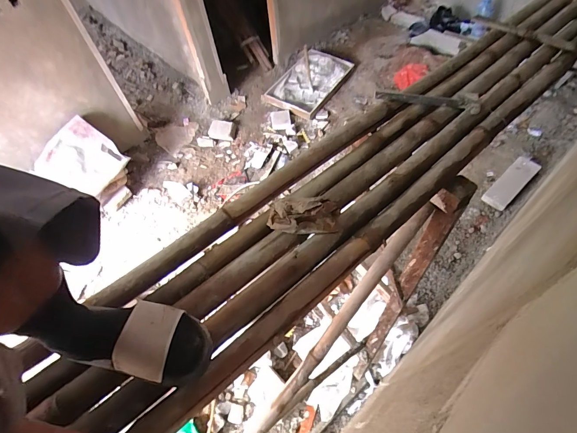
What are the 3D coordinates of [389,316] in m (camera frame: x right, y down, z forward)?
(0.414, 0.411, 1.327)

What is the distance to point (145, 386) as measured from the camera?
534 mm

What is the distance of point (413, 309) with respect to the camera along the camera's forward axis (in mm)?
2167

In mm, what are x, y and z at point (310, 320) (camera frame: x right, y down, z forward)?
(152, 713, 2245)

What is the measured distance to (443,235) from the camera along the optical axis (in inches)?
35.13

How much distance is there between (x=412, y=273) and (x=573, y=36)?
0.96 metres

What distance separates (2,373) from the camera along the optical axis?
0.816ft

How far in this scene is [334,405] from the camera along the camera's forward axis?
1.93 meters

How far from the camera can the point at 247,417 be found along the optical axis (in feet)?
6.52

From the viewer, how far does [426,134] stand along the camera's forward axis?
826 millimetres

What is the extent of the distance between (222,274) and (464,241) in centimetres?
236.2

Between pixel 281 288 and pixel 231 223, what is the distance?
174 millimetres

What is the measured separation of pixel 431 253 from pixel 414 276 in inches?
5.71

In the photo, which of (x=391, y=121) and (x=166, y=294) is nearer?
(x=166, y=294)

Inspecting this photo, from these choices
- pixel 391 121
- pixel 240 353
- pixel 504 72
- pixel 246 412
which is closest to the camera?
pixel 240 353

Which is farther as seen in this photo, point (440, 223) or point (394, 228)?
point (440, 223)

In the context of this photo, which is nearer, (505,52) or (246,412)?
(505,52)

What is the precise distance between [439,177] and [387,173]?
0.374 feet

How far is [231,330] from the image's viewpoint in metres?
0.58

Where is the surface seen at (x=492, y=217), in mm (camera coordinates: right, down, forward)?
(1620, 7, 2518)

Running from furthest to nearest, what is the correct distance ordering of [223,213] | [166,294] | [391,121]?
[391,121] → [223,213] → [166,294]

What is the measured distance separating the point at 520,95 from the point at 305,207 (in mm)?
730

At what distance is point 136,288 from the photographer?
619 mm
